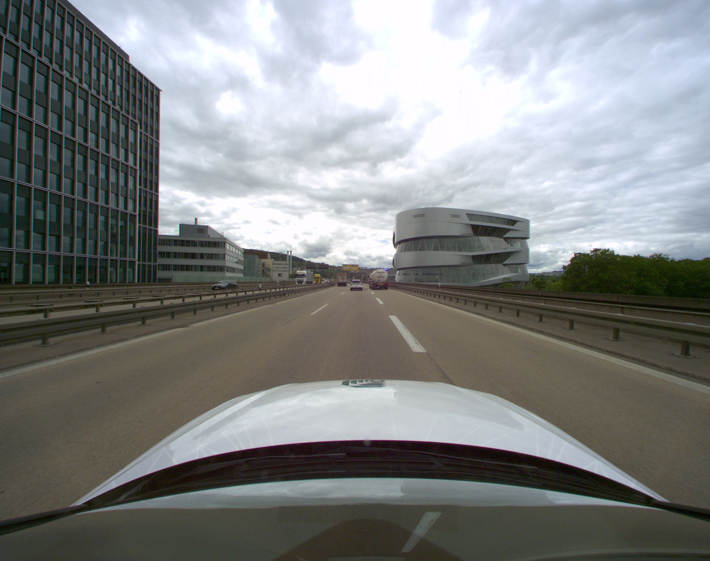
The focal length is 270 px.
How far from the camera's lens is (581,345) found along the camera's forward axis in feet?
19.9

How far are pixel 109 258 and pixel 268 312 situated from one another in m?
49.0

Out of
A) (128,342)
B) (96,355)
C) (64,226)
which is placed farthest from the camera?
(64,226)

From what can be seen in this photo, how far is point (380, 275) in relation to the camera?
41.8 meters

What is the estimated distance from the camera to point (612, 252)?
79243 millimetres

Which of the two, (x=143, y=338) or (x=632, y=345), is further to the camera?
(x=143, y=338)

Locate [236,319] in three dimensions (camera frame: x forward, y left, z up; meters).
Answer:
(10.69, 4.98, -1.62)

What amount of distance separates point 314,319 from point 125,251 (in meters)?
55.1

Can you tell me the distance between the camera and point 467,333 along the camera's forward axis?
7.63 metres

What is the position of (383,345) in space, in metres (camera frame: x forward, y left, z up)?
(6.29, -0.57, -1.55)

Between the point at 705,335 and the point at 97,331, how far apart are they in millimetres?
13571

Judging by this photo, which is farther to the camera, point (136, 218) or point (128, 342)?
point (136, 218)

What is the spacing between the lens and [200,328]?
28.8 feet

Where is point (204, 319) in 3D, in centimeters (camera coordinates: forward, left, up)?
(1063, 623, -159)

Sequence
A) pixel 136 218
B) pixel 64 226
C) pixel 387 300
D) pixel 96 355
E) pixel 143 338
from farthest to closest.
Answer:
pixel 136 218
pixel 64 226
pixel 387 300
pixel 143 338
pixel 96 355

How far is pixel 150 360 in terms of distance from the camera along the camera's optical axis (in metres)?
5.33

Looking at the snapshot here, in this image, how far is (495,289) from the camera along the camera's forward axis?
1386 cm

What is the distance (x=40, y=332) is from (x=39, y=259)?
47106mm

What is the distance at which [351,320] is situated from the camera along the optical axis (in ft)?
33.8

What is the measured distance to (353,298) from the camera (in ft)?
75.4

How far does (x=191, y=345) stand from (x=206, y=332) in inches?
68.1

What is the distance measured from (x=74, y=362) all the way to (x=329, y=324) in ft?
19.9

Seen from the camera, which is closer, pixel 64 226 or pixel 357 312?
pixel 357 312
